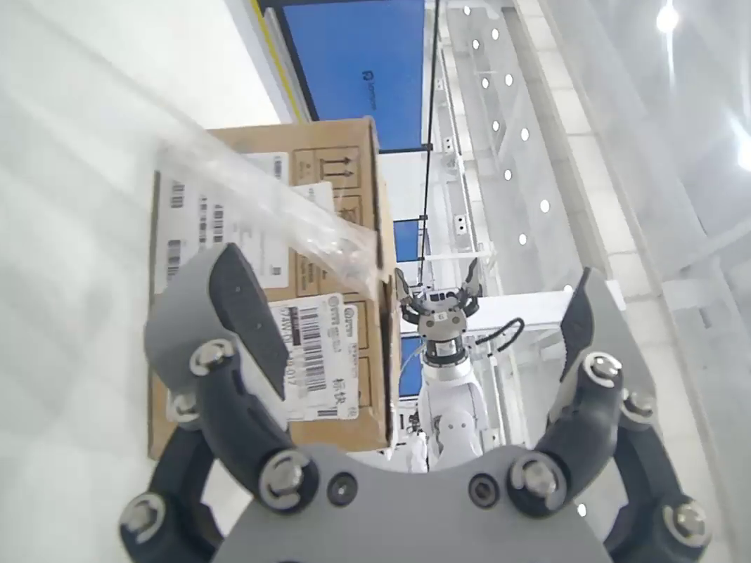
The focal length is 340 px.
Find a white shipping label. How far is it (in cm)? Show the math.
Location: (318, 329)
Edge pixels: (311, 296), (328, 418)
Size in the image = sqrt((328 - 311)^2 + (418 - 296)^2) = 123 px
Physical size: about 8.4 cm
Distance = focal length * physical size / size in the image = 340 * 8.4 / 123 = 23.2 cm
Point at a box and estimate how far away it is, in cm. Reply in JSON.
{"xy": [334, 156], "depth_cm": 25.1}
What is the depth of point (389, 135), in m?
3.251
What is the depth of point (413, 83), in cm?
271.3
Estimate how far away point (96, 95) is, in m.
0.197
